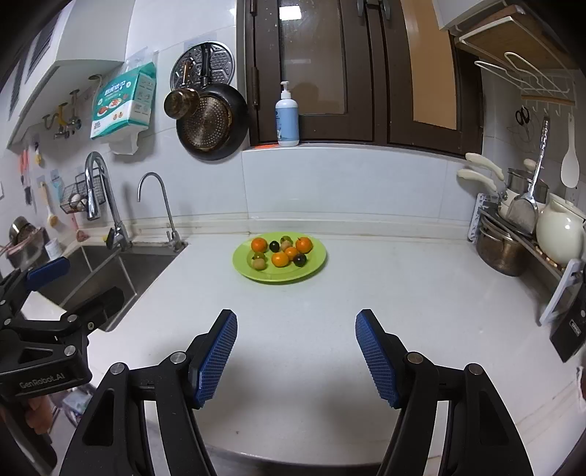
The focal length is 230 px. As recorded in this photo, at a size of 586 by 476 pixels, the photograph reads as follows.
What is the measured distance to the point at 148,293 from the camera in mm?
432

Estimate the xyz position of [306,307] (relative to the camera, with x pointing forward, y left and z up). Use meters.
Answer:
(0.398, -0.018, -0.099)

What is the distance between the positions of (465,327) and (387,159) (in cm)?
44.6

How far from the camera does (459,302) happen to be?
0.367 meters

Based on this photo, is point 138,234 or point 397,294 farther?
point 138,234

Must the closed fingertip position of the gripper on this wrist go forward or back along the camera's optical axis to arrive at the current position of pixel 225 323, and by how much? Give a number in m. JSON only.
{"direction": "back", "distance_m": 0.030}

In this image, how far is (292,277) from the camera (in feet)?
1.460

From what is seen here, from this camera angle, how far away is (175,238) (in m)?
0.614

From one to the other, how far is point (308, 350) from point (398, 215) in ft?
1.551

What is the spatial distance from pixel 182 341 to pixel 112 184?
750 mm

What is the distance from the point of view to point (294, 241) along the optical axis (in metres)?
0.588

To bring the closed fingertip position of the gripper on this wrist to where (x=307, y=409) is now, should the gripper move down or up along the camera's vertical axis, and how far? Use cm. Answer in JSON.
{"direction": "down", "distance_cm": 16.0}

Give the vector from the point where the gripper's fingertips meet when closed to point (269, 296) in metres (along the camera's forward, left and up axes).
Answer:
(0.298, 0.053, -0.049)

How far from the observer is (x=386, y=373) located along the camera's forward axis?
0.072 m

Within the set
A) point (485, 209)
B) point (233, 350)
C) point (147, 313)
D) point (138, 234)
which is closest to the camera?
point (233, 350)

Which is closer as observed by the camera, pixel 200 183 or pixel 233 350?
pixel 233 350

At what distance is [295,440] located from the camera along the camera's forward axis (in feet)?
0.637

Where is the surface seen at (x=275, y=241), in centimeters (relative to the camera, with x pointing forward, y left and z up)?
(55.8, 5.1, 2.7)

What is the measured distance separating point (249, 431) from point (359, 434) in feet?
0.430

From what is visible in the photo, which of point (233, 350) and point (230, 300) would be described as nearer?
point (233, 350)

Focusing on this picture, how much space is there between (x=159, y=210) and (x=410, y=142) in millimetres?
847

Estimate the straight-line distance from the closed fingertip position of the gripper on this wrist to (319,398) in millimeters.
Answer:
192

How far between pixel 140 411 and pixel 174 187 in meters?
0.722

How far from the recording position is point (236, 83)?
46.3 centimetres

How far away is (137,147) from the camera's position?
0.535m

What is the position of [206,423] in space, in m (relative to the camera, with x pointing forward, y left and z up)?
(0.206, 0.112, -0.216)

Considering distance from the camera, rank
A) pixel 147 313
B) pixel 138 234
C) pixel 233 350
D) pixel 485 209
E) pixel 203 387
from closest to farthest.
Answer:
pixel 203 387, pixel 233 350, pixel 147 313, pixel 485 209, pixel 138 234
